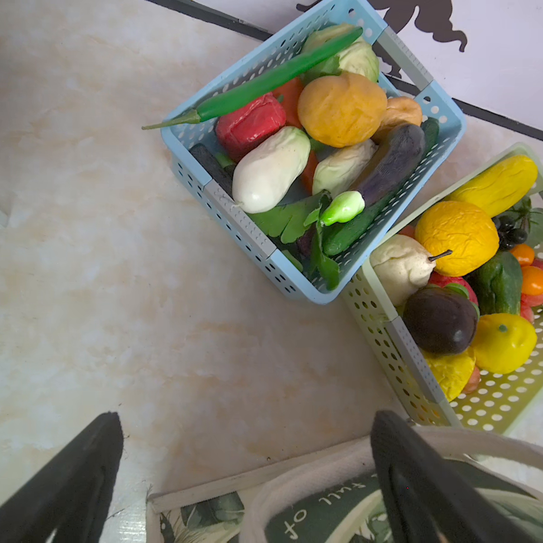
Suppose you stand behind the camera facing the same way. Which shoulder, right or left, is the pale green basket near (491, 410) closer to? right
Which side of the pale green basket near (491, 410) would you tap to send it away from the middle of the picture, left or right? left
